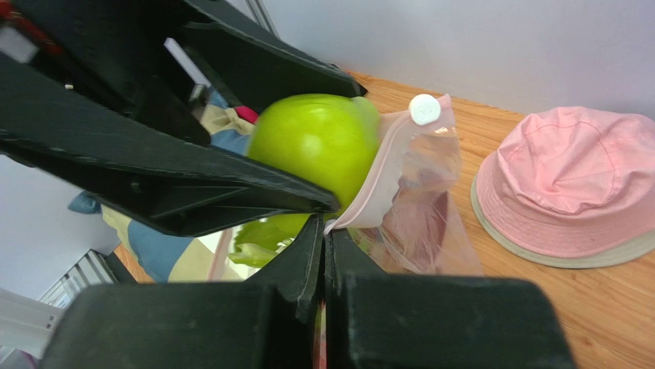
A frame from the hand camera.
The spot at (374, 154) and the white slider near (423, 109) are 3 cm apart.
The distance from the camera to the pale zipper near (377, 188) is 14 cm.
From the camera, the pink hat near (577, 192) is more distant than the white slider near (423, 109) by 27 cm.
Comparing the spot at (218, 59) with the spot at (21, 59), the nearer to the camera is the spot at (21, 59).
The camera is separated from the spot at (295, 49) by 15 cm.
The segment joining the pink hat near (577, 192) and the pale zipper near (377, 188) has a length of 41 cm.
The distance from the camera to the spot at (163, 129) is 15 cm.
